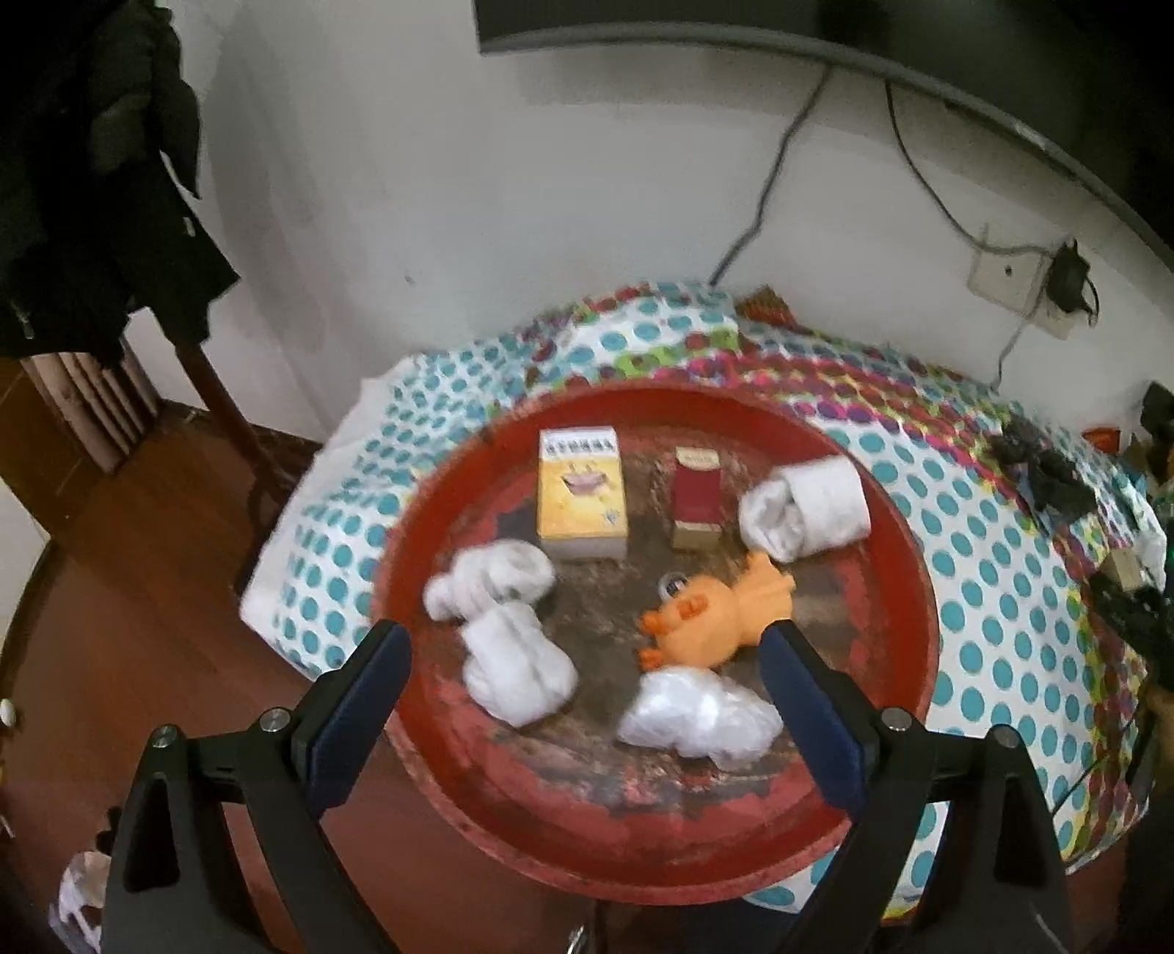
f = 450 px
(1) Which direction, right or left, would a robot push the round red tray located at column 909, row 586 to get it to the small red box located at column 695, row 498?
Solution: left
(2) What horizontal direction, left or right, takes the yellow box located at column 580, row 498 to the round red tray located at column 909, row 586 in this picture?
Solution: right
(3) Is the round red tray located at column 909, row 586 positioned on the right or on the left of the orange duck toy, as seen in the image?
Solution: right
